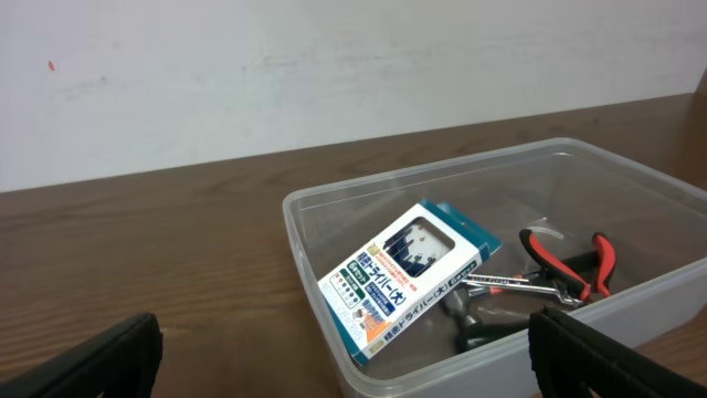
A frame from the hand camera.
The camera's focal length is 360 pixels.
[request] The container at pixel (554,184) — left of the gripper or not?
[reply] No.
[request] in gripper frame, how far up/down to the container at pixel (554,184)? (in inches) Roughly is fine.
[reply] Down by 3 inches.
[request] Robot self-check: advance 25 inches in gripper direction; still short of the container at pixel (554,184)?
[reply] No.
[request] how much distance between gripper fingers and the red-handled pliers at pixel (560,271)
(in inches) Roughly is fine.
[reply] ~11 inches.
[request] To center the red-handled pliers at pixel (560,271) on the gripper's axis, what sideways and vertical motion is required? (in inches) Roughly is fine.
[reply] Right by 7 inches, down by 5 inches.
